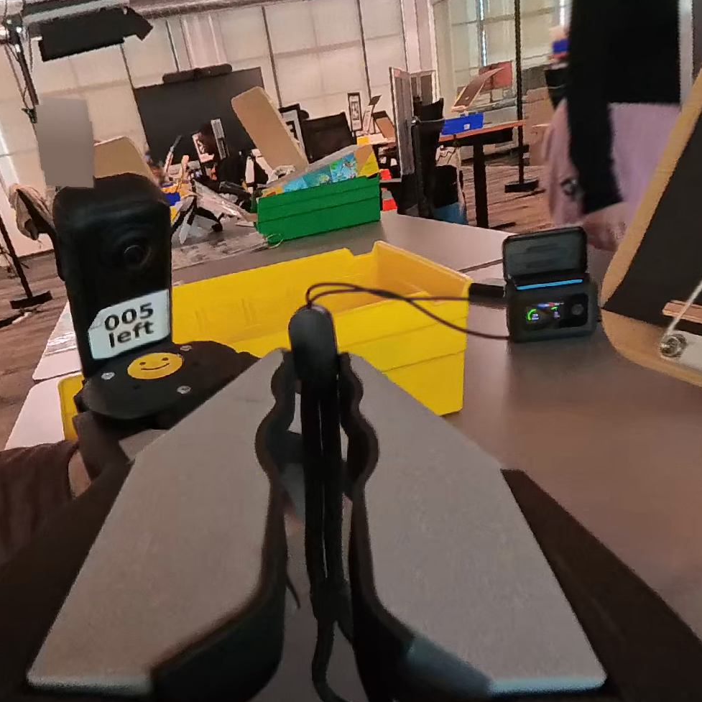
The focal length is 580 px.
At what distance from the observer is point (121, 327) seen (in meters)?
0.27

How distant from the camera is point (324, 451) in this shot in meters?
0.14

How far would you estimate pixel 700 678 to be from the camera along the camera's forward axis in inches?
2.49

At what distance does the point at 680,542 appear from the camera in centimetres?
28.7

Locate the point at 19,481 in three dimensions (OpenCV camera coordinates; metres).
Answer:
(-0.194, 0.078, 0.319)

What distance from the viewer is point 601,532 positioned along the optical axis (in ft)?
0.99

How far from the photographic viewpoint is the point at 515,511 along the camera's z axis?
86 millimetres

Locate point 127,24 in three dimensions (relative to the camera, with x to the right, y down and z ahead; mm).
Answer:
(-609, -858, 1623)

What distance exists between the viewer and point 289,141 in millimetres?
1569

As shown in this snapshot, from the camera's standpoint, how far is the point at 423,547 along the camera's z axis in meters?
0.08

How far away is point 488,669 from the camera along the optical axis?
62mm
